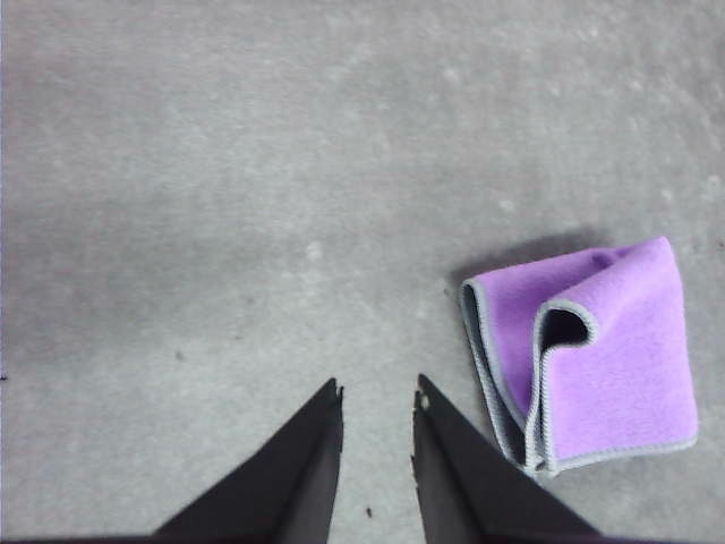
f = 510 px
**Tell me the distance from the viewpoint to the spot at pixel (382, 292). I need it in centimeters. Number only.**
29.2

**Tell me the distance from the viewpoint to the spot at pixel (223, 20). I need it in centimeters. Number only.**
29.3

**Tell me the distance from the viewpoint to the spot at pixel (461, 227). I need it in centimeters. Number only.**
31.5

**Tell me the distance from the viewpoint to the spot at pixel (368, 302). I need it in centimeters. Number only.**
28.9

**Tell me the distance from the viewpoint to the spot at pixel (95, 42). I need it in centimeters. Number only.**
27.0

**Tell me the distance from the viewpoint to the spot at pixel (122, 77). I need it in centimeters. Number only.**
27.1

